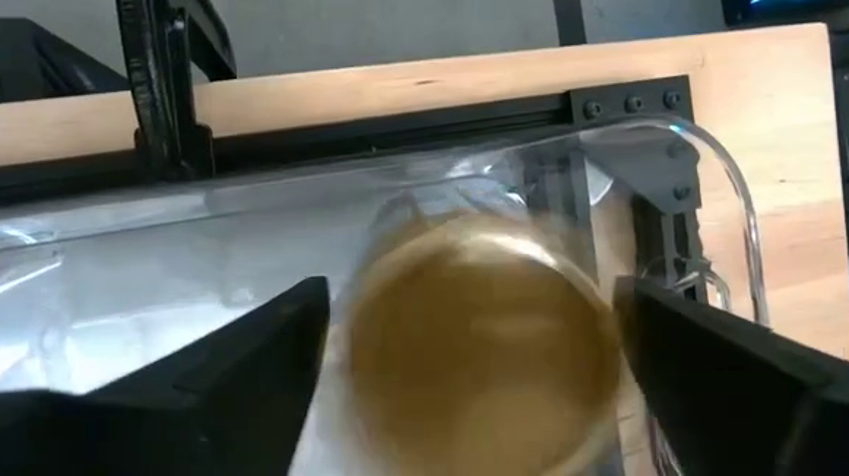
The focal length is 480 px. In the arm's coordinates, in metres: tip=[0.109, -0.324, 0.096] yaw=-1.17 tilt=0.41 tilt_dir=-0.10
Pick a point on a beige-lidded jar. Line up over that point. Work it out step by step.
Beige-lidded jar: pixel (478, 333)
Spot straight below the gripper: (474, 296)
Error right in the picture ≈ 0.001 m
Error up in the picture ≈ -0.009 m
Picture right, in the arm's axes = (cos(yaw), sin(yaw)) = (cos(-1.17), sin(-1.17)) = (0.390, -0.921)
Picture up, in the arm's axes = (-sin(yaw), cos(yaw)) = (0.921, 0.390)
Move = error right * picture right + error up * picture up = 0.001 * (0.390, -0.921) + (-0.009) * (0.921, 0.390) = (-0.008, -0.004) m
Target = tip + move = (0.109, -0.324) + (-0.008, -0.004) = (0.101, -0.328) m
Distance to move = sqrt((-0.008)^2 + (-0.004)^2) = 0.009 m
Lined up already (within 0.02 m)? 0.009 < 0.02, so yes
